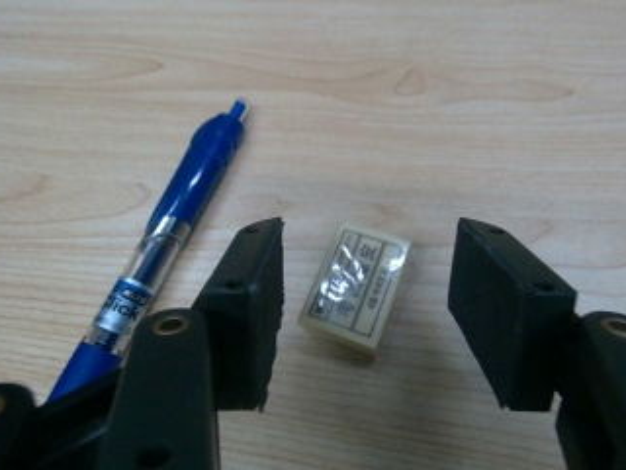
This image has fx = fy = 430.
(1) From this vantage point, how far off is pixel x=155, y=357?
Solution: Roughly 0.062 m
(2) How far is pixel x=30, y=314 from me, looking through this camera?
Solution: Roughly 0.136 m
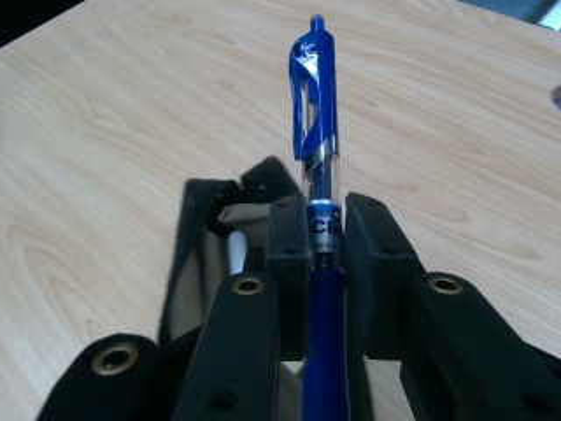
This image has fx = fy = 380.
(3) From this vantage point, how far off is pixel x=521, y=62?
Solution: Roughly 0.353 m
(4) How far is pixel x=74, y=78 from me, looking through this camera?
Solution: Roughly 0.407 m
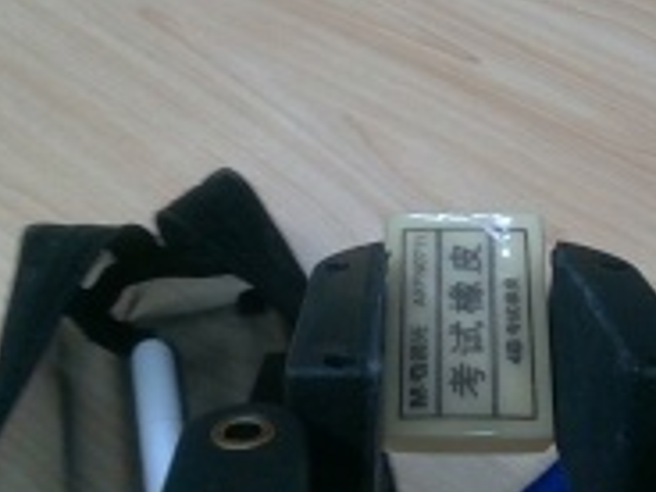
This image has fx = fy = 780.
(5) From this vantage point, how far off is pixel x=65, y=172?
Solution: Roughly 0.308 m
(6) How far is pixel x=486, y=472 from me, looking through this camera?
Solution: Roughly 0.225 m
